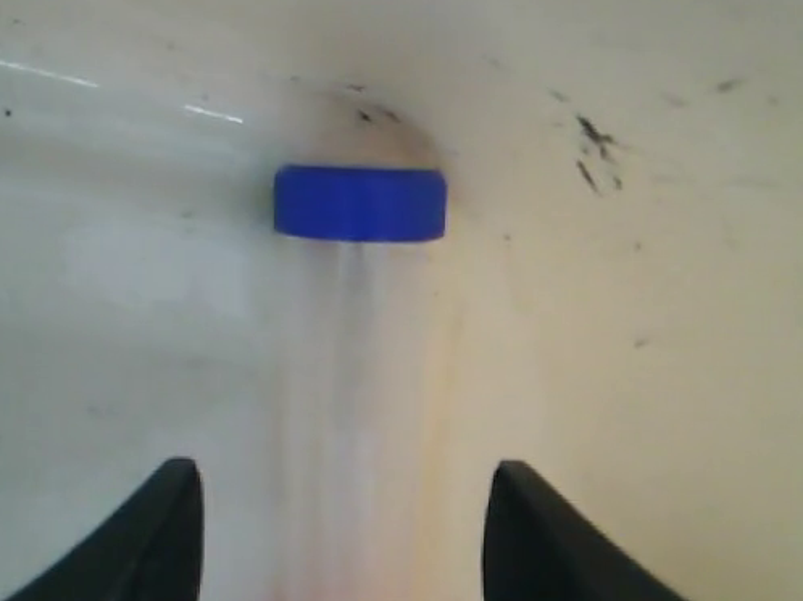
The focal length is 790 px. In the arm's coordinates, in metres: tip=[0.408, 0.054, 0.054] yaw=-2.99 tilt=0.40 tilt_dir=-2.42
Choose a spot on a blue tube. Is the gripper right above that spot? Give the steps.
Blue tube: pixel (358, 356)
Going straight down, the gripper lands at: (263, 420)
Error right in the picture ≈ 0.021 m
Error up in the picture ≈ 0.013 m
Picture right, in the arm's axes = (cos(yaw), sin(yaw)) = (cos(-2.99), sin(-2.99)) = (-0.989, -0.151)
Picture up, in the arm's axes = (-sin(yaw), cos(yaw)) = (0.151, -0.989)
Move = error right × picture right + error up × picture up = 0.021 × (-0.989, -0.151) + 0.013 × (0.151, -0.989) = (-0.019, -0.016) m
Goal = tip + move = (0.408, 0.054) + (-0.019, -0.016) = (0.389, 0.038) m
Length of the move = √((-0.019)² + (-0.016)²) = 0.025 m
Lined up (within 0.02 m)? 0.025 ≥ 0.02, so no
